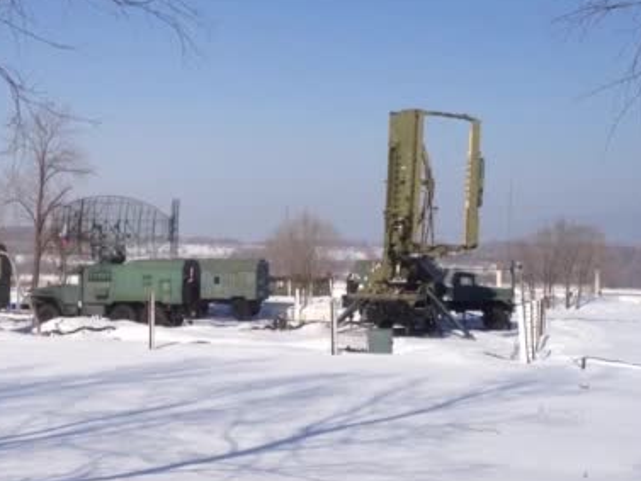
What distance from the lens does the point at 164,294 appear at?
30238mm

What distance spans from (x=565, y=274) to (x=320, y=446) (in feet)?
143

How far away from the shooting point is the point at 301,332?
26.9m

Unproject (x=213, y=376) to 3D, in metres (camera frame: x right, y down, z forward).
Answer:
(-1.54, 1.96, 15.10)

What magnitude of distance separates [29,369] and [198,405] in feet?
15.8

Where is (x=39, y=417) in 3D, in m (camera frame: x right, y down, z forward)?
(-2.91, 1.84, 10.93)

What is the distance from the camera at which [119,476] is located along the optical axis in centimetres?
766

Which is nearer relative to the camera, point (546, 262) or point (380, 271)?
point (380, 271)

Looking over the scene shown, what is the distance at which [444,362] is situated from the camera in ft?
59.1

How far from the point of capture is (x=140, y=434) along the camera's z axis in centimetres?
991

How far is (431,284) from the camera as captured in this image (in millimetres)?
26720

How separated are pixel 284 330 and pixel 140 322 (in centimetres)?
486

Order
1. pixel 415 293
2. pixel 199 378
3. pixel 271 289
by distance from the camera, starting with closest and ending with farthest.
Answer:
pixel 199 378, pixel 415 293, pixel 271 289

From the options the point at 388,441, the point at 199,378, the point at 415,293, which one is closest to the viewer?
the point at 388,441

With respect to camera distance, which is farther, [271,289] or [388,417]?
[271,289]

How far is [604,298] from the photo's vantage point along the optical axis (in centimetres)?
5474

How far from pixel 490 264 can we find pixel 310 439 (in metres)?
40.8

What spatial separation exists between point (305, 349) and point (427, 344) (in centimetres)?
331

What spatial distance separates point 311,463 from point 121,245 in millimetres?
28899

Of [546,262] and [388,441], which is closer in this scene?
[388,441]

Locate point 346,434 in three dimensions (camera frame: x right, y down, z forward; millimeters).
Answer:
(244, 1851, 10016)

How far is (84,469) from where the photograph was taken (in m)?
7.97

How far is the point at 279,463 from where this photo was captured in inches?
328
